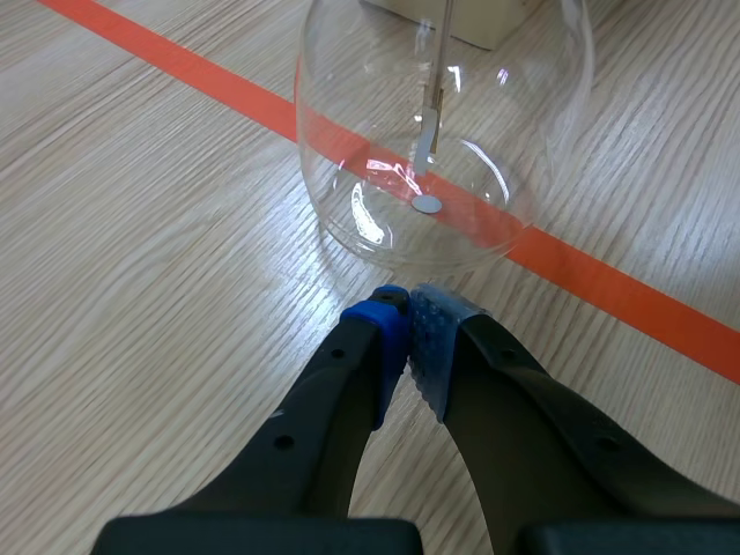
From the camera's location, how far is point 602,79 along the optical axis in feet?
0.752

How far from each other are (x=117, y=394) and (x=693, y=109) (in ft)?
0.917

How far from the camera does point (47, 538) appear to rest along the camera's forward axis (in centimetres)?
13.4

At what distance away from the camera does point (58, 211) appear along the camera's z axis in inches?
7.54

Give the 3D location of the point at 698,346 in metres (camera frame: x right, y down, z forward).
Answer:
(0.115, 0.021, 0.160)

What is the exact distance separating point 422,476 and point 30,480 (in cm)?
12.3

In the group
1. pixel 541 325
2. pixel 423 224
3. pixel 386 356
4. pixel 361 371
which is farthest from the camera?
pixel 423 224

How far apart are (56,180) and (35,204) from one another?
14 millimetres

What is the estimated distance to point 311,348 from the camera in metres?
0.161

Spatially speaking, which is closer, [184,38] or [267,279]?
[267,279]

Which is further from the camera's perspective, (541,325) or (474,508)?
(541,325)

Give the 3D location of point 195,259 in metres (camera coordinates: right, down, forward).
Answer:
(-0.070, -0.011, 0.179)

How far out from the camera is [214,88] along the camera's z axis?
22.8 centimetres

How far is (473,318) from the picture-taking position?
123 mm

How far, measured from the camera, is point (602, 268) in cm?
17.6

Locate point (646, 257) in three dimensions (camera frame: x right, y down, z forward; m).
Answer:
(0.108, -0.012, 0.179)

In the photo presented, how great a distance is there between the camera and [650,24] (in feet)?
0.822

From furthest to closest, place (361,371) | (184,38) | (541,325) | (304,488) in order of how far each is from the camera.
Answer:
1. (184,38)
2. (541,325)
3. (361,371)
4. (304,488)

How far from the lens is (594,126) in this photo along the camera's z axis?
214 millimetres

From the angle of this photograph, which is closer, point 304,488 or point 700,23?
point 304,488

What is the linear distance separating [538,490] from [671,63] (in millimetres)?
248

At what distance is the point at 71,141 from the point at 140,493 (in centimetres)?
16.6

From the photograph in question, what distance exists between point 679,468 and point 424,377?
8.4 cm
